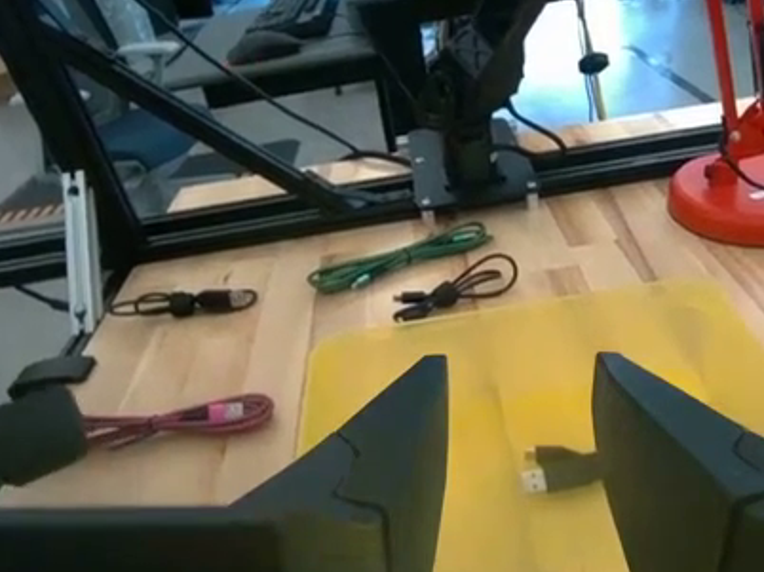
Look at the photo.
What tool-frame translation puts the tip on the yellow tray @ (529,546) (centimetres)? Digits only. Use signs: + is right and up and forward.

[+2.2, -19.2, +15.6]

